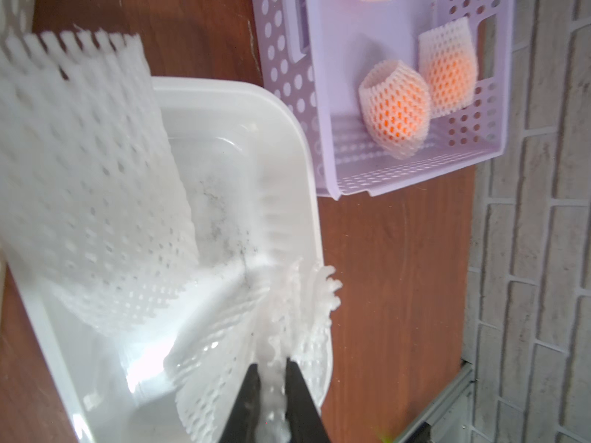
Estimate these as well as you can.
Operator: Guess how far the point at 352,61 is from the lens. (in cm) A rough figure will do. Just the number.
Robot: 29
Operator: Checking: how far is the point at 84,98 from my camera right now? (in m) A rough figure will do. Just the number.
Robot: 0.08
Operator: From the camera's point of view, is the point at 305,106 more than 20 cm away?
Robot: nope
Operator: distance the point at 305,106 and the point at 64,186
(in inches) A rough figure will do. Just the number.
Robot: 6
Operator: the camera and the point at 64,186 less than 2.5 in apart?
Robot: nope
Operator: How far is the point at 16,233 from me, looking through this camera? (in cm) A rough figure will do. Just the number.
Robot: 8
